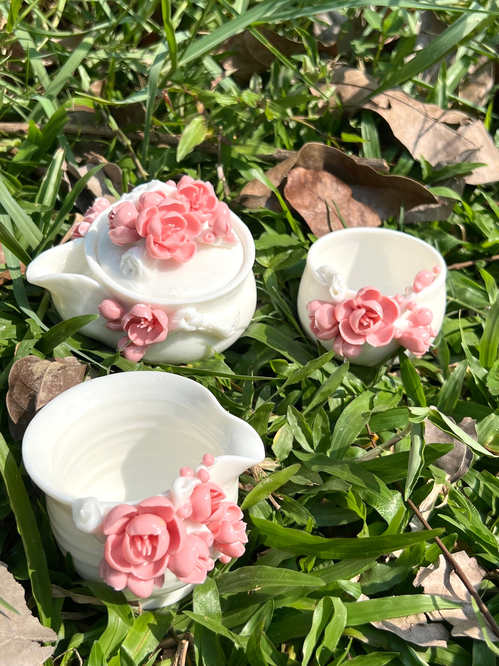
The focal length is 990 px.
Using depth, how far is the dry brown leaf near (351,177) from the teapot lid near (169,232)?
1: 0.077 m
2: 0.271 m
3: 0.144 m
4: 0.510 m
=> 3
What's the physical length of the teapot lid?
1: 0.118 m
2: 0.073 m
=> 2
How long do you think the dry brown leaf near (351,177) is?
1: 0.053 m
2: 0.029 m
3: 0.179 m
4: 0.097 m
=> 4
